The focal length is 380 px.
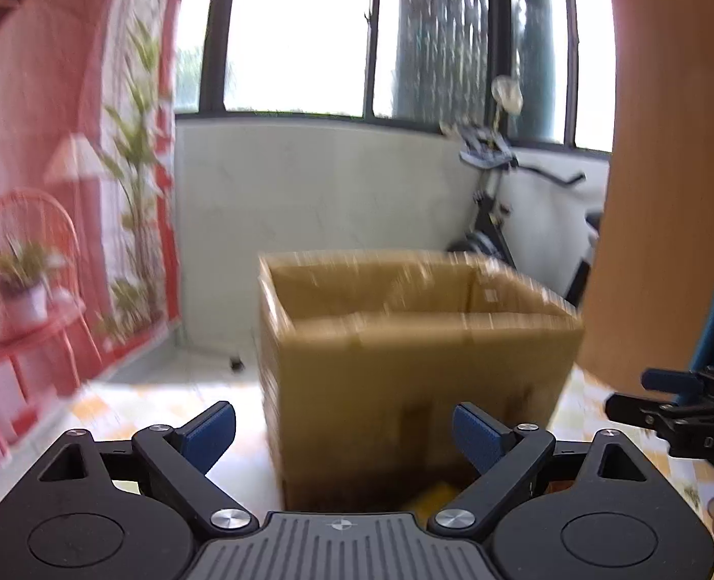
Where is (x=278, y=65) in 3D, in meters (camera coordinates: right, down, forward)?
(-0.358, -1.065, 1.540)

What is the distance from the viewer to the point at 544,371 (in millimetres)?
325

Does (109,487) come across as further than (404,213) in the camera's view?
No

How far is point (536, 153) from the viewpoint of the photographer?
150.2 centimetres

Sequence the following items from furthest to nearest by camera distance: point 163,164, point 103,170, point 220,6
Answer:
point 220,6
point 163,164
point 103,170

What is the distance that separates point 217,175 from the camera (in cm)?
150.1

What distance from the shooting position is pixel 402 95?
5.792 feet

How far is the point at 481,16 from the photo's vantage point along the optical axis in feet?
5.597

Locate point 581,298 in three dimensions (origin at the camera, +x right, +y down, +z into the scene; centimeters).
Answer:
(69.5, 1.6, 103.3)

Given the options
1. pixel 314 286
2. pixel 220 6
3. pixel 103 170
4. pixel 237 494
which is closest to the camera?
pixel 237 494

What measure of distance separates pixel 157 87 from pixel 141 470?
139.1 centimetres

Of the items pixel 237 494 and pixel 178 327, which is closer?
pixel 237 494

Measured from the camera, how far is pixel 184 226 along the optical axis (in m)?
1.519

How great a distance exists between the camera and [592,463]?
0.227ft

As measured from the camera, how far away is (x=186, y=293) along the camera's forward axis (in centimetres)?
160.0

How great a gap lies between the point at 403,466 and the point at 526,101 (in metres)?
2.013

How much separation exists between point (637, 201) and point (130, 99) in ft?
4.482

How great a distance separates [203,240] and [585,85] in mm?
1867

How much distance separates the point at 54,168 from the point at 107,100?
28.3cm

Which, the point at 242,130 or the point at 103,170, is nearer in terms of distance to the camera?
the point at 103,170

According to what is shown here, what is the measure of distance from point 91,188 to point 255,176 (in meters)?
0.770

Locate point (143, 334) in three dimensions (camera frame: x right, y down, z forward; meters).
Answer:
(-0.756, 0.148, 1.191)

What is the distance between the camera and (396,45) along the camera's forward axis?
166.5cm
